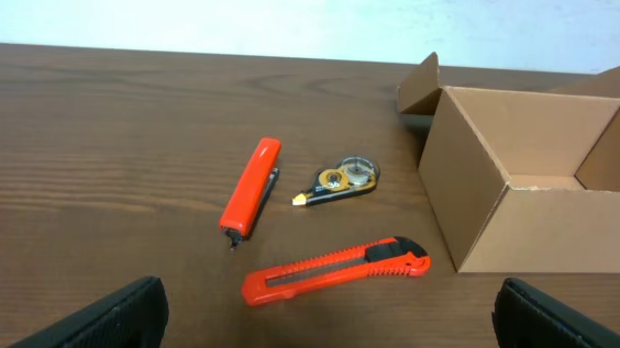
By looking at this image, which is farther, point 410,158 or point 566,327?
point 410,158

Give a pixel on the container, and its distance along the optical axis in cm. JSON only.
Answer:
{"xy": [545, 211], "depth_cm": 22.9}

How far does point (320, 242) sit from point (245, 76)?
32.0 cm

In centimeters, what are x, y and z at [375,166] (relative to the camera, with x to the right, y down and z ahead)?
(6.7, -0.8, 36.4)

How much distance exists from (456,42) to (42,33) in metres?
0.65

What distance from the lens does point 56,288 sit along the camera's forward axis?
257mm

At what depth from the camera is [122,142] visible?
38.9cm

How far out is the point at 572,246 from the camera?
0.26 m

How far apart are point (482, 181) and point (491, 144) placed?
0.444 feet

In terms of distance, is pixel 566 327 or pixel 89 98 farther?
pixel 89 98

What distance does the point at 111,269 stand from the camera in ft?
0.89

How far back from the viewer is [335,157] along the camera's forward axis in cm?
39.3

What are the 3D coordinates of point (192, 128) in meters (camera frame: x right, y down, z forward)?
(-0.134, -0.052, 0.415)

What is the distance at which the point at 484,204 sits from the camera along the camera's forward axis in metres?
0.24

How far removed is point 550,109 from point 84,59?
1.999 feet

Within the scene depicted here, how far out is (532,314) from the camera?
2.99 inches

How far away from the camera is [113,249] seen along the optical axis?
284mm
